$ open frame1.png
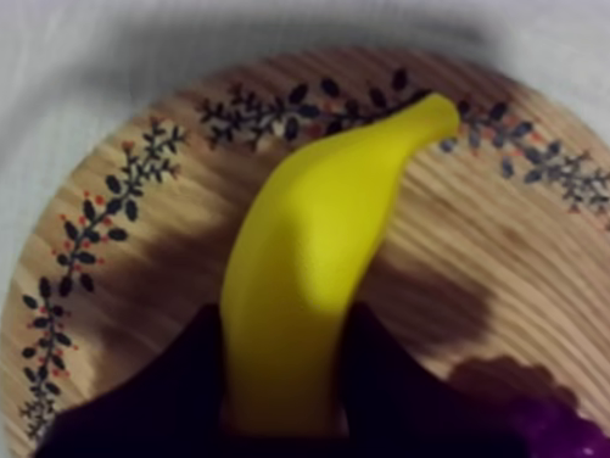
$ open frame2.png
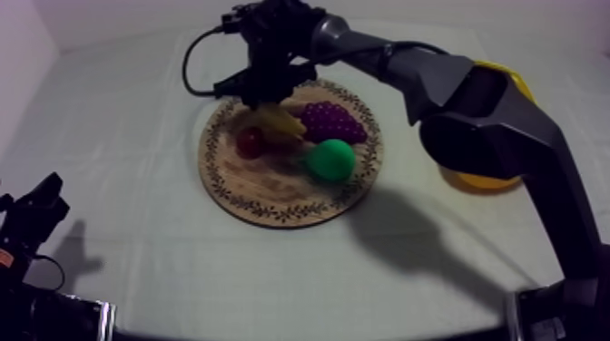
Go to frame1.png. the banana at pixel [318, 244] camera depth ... 12 centimetres
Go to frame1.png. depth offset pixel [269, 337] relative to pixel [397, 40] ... -4 centimetres
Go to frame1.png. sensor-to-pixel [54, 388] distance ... 17 centimetres
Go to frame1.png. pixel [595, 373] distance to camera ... 16 centimetres
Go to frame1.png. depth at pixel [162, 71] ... 16 centimetres
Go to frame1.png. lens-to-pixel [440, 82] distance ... 15 centimetres
